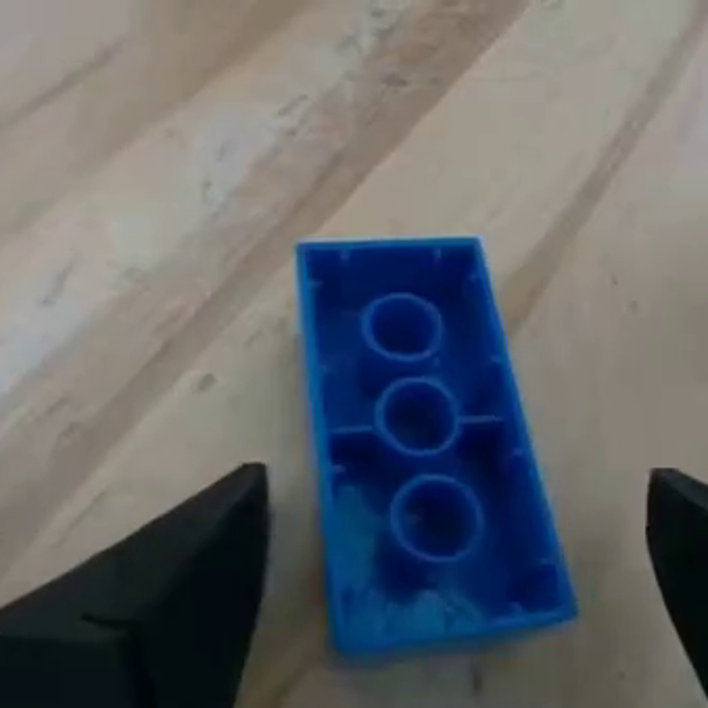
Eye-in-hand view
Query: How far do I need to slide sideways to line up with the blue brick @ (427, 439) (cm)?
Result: left by 0.6
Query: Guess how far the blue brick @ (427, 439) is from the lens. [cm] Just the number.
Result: 10.5
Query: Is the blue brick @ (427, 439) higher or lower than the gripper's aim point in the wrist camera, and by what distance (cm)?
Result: up by 1.0
